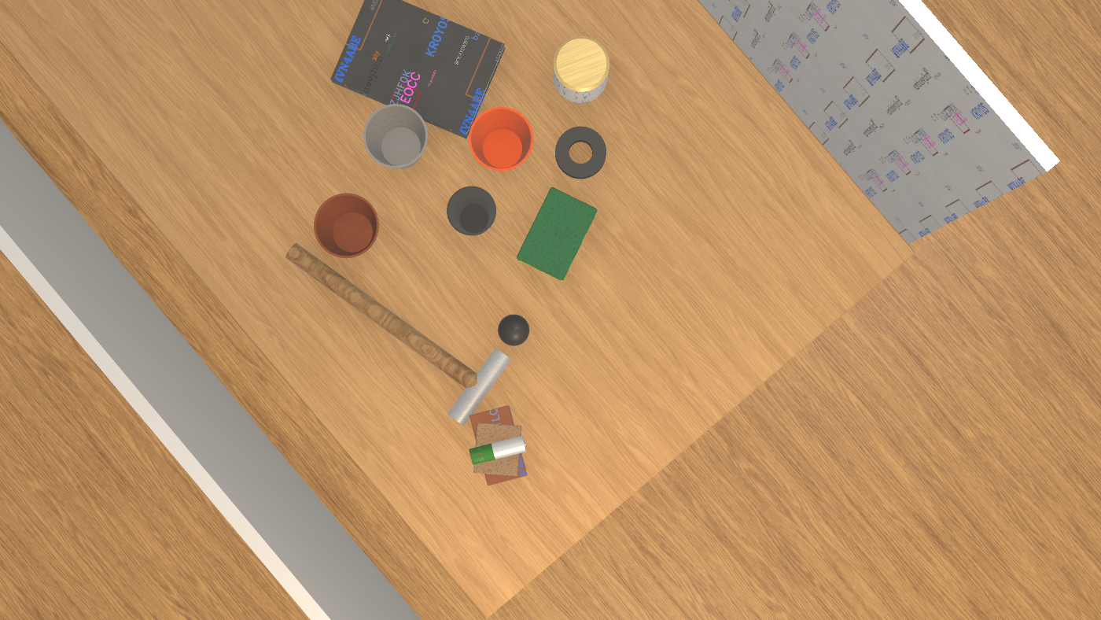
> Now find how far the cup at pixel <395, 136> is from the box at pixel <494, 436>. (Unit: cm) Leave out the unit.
46
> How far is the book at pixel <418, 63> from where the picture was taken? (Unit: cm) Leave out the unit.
300
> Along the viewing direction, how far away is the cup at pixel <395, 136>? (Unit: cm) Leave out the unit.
302
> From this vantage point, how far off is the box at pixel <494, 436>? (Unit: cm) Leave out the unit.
284
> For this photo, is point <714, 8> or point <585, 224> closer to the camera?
point <585, 224>
